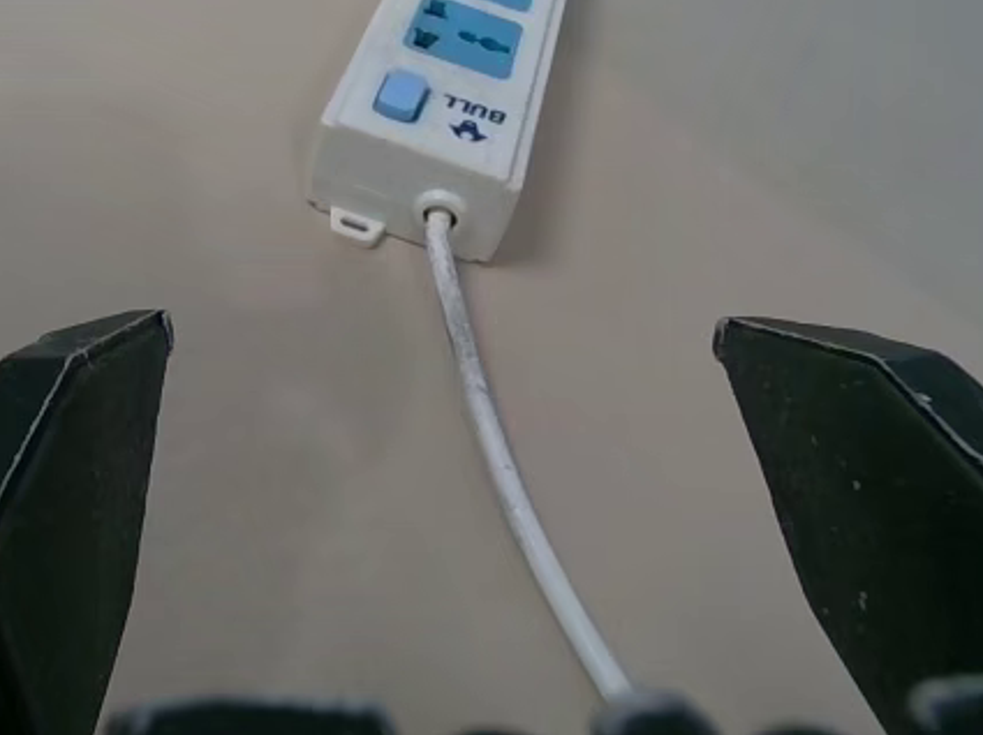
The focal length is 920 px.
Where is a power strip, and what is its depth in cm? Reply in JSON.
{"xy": [435, 105], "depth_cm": 25.8}
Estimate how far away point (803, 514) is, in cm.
8.6
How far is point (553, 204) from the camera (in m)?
0.301
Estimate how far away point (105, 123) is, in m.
0.274
